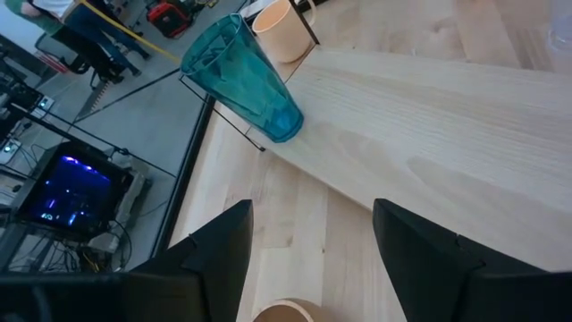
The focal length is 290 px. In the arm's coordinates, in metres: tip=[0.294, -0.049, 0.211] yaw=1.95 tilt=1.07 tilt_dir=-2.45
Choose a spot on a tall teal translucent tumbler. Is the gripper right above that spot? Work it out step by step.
Tall teal translucent tumbler: at (225, 63)
Where the gripper would land: (406, 300)
Offset right in the image ≈ -0.101 m
Offset up in the image ≈ 0.205 m
Image right, in the arm's axes = (cos(yaw), sin(yaw)) = (cos(1.95), sin(1.95)) = (-0.370, 0.929)
Image up, in the arm's axes = (-sin(yaw), cos(yaw)) = (-0.929, -0.370)
Move = offset right × image right + offset up × image up = -0.101 × (-0.370, 0.929) + 0.205 × (-0.929, -0.370) = (-0.153, -0.170) m
Target = tip + move = (0.294, -0.049) + (-0.153, -0.170) = (0.141, -0.219) m
Distance to move = √((-0.153)² + (-0.170)²) = 0.229 m
Lined up (within 0.02 m)? 0.229 ≥ 0.02, so no
